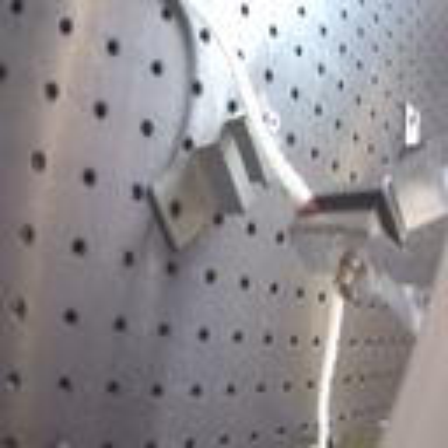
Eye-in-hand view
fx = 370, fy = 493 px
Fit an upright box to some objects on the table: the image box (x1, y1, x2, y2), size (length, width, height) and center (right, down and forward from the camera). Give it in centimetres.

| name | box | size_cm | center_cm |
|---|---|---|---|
| gray metal bracket | [150, 112, 273, 252] | [5.3, 3.0, 2.8] | [-0.7, -1.5, 18.4] |

